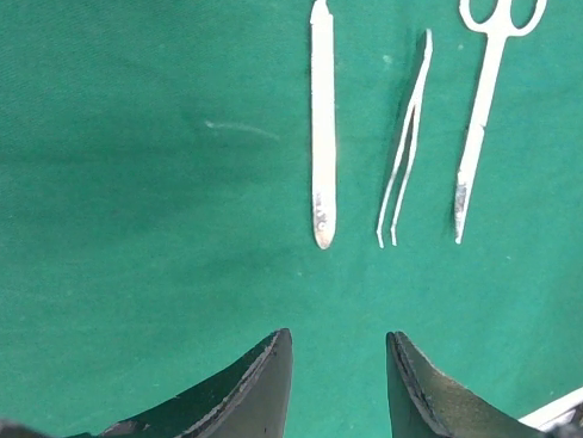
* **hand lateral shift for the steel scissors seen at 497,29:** right 69 mm
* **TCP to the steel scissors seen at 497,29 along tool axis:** 152 mm
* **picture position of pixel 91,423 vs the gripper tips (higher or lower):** lower
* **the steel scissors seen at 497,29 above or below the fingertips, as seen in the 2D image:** above
